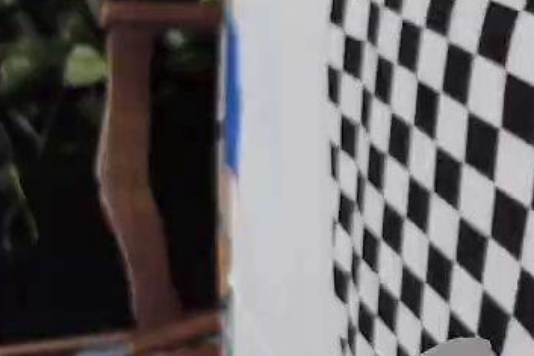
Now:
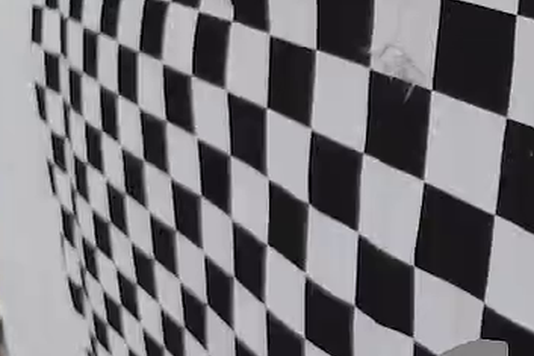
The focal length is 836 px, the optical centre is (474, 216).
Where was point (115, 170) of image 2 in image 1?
[424, 167]
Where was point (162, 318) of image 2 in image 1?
[450, 321]
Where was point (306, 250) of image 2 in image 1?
out of view
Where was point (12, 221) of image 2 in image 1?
[270, 197]
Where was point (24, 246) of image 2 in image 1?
[281, 223]
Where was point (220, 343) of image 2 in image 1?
[519, 355]
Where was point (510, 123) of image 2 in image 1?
out of view
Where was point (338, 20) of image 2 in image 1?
out of view
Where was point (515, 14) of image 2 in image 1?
out of view
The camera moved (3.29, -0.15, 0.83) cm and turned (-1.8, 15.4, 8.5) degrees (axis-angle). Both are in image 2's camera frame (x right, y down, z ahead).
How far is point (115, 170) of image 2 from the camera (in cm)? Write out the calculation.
Match in image 1: (424, 167)
Lens distortion: too large to triangulate
Estimated depth ≈ 29.9 cm
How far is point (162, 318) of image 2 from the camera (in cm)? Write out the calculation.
Match in image 1: (450, 321)
Lens distortion: too large to triangulate
Estimated depth ≈ 30.2 cm
